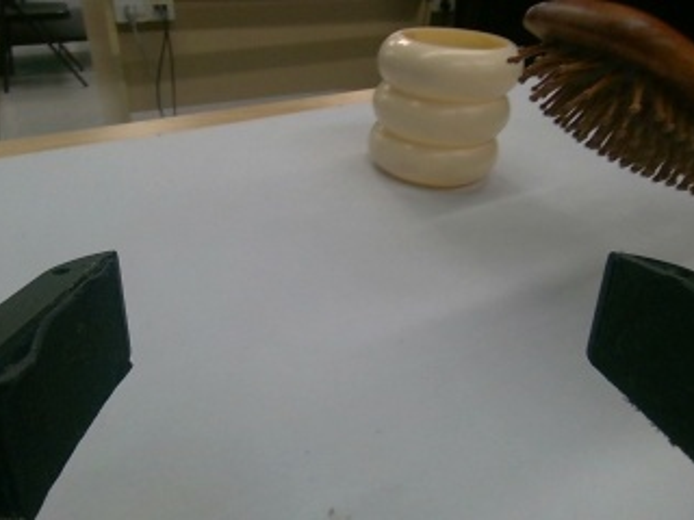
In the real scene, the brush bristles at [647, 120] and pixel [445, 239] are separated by 140 mm, point to point.
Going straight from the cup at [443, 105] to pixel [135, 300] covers 239 mm.
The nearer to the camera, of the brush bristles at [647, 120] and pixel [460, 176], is the brush bristles at [647, 120].
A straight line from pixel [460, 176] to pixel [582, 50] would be 177 mm long.
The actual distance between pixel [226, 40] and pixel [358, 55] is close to 512 mm.
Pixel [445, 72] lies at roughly 317 mm from the camera.
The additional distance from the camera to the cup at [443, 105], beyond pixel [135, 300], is 95 mm.
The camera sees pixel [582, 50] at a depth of 187 mm.
